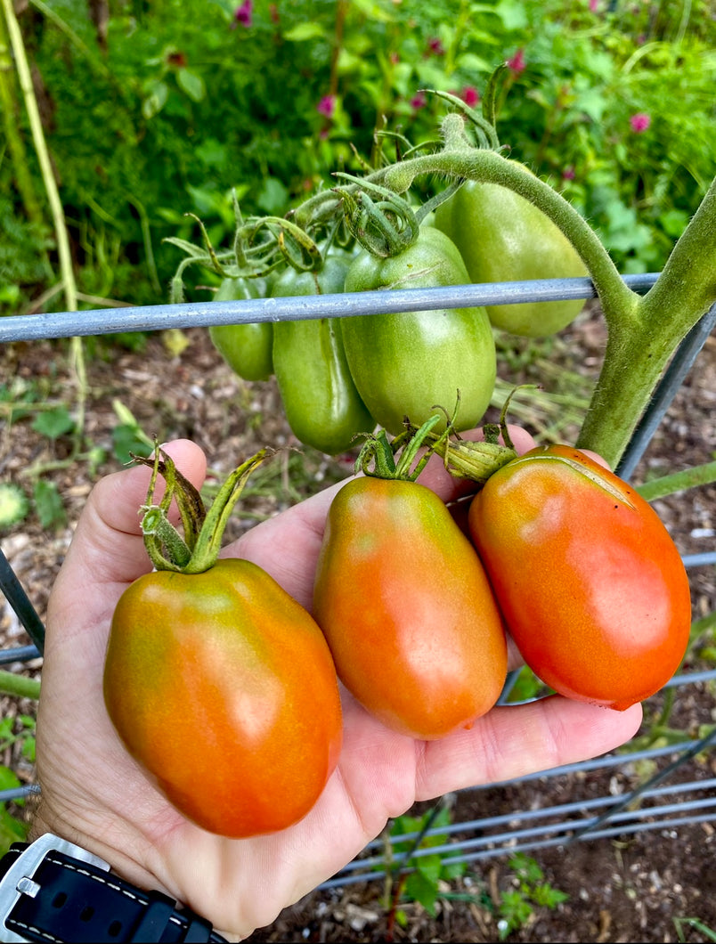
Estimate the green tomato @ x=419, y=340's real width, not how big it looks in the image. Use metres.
I'd put it at 0.051 m.

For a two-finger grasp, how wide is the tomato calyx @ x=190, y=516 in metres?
0.033 m, roughly.

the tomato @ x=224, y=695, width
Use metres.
I'd estimate 0.060 m.

